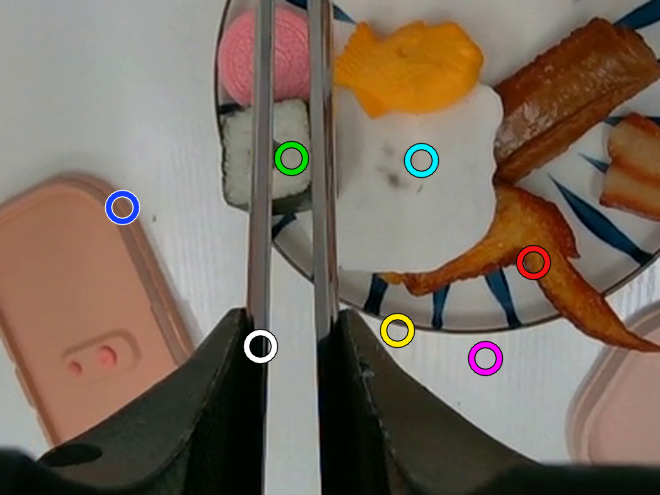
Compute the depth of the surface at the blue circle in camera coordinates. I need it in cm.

32.7

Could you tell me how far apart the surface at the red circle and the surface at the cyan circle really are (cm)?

5.7

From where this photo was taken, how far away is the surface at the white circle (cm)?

11.9

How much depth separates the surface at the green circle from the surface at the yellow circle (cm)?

4.5

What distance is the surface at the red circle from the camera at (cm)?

25.9

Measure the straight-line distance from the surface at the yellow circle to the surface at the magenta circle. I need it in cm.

4.0

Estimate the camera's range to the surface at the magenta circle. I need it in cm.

29.8

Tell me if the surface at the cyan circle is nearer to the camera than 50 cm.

yes

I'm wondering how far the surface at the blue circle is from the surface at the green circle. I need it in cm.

11.0

